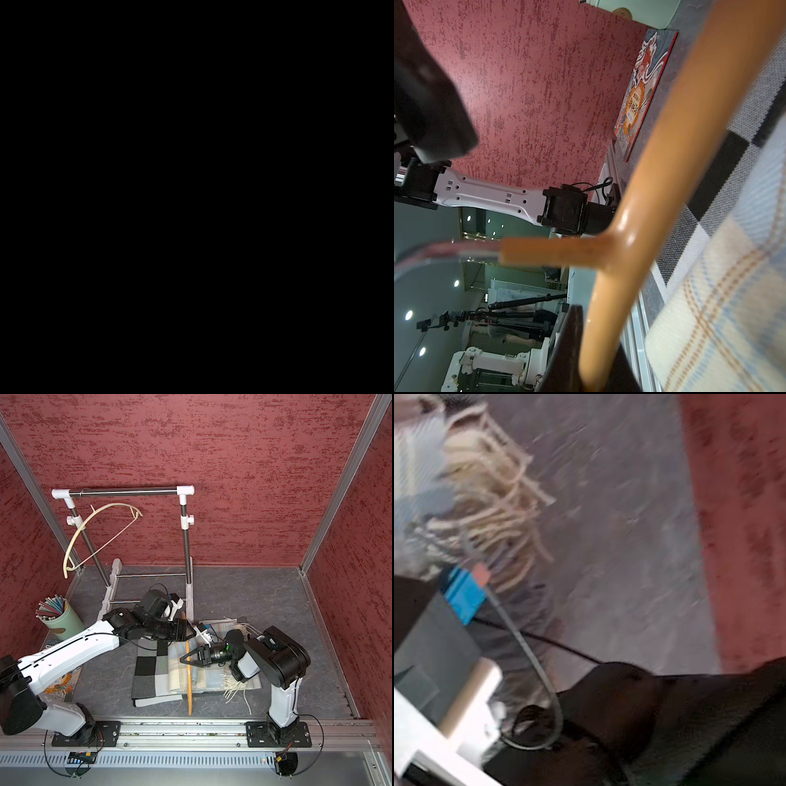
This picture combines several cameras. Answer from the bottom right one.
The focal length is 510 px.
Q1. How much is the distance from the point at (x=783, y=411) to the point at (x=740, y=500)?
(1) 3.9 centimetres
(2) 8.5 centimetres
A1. (2) 8.5 centimetres

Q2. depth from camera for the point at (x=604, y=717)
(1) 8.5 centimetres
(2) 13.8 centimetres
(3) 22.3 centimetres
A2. (3) 22.3 centimetres

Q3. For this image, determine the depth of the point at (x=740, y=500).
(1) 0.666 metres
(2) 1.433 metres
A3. (1) 0.666 metres

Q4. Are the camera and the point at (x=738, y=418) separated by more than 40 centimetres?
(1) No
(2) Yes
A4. (2) Yes

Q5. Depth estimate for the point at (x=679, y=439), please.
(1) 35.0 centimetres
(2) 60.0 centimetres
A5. (2) 60.0 centimetres

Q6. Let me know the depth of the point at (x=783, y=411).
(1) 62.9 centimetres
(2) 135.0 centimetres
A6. (1) 62.9 centimetres

